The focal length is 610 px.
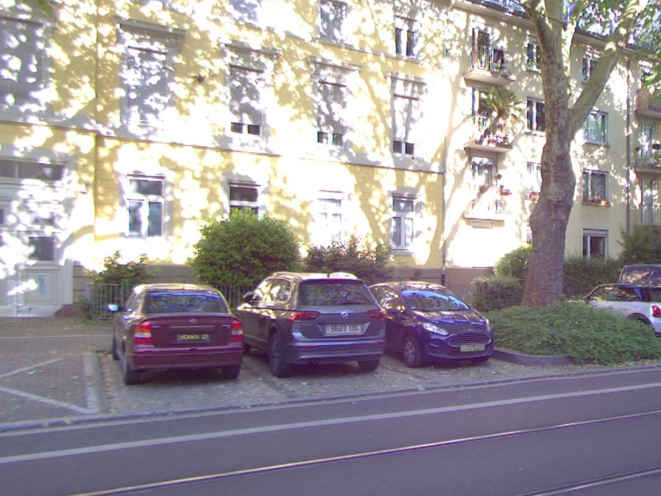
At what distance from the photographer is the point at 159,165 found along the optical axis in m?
20.7

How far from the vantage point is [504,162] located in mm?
25945

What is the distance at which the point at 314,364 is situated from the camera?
10.9 meters

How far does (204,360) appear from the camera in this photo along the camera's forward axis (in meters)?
9.23

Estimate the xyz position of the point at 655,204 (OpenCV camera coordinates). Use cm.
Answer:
(1677, -219, 2957)

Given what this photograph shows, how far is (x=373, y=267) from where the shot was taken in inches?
775

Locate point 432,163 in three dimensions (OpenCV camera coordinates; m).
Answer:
(4.14, -3.27, 24.51)

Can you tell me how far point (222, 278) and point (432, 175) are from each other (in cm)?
1039

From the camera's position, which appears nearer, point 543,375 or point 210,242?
point 543,375

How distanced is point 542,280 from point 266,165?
11.8 m

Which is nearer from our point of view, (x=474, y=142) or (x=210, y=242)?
(x=210, y=242)

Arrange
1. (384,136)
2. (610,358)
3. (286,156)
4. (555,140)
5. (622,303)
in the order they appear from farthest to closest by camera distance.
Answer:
(384,136) > (286,156) > (622,303) > (555,140) > (610,358)

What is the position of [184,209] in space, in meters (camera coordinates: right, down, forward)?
(-4.63, -1.19, 20.97)

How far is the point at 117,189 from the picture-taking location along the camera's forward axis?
66.4 ft

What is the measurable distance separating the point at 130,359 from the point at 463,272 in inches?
711

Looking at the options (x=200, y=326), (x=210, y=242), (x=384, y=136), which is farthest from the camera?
(x=384, y=136)

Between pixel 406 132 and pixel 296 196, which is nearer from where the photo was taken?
pixel 296 196

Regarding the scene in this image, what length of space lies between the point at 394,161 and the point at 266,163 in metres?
5.02

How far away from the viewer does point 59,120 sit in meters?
19.0

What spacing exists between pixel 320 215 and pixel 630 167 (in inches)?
655

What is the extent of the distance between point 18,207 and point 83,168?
1.98 m

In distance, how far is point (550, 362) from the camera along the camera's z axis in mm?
10820

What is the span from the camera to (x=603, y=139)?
28.5 metres
